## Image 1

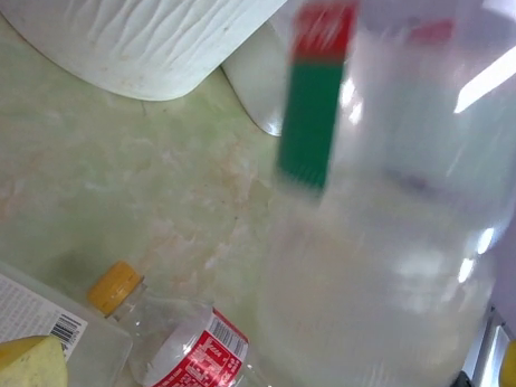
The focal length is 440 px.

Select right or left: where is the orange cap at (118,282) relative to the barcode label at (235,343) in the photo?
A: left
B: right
A
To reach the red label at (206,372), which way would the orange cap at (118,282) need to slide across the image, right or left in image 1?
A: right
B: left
A
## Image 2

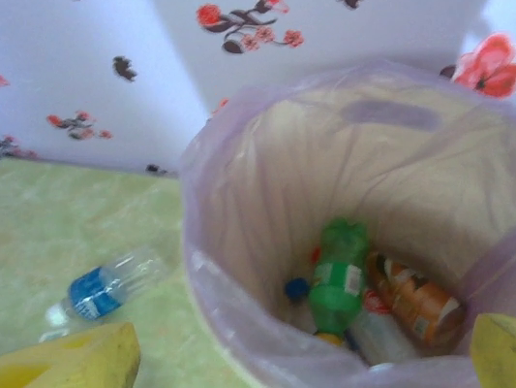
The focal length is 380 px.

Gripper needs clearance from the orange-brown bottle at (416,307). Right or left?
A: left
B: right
A
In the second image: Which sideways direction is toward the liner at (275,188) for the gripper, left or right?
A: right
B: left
B
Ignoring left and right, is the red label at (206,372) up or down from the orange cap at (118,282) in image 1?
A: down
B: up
A
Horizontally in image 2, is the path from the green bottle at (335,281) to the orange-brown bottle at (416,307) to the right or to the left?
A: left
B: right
B
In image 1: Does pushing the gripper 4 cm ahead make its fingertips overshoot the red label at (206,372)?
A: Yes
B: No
B
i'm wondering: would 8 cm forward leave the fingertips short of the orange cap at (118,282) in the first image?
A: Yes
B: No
A
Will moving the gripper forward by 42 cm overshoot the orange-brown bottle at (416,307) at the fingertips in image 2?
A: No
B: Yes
B
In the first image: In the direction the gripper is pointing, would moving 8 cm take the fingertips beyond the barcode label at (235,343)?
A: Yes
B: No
B
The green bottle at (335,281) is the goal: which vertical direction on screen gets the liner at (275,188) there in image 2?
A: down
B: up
A
